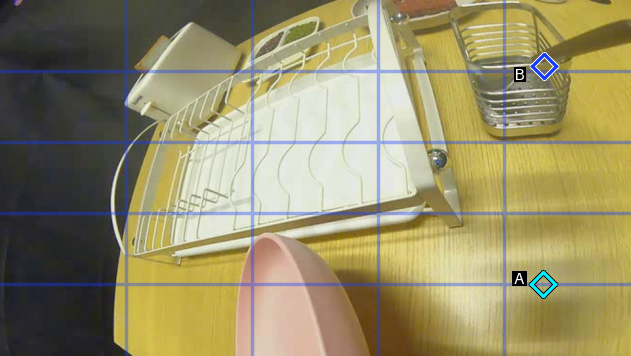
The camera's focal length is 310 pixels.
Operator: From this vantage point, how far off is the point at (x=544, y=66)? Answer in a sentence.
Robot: It's 15.1 cm away.
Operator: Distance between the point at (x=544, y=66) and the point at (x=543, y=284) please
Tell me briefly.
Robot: approx 17.3 cm
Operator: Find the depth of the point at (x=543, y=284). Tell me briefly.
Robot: Roughly 16.1 cm from the viewpoint.
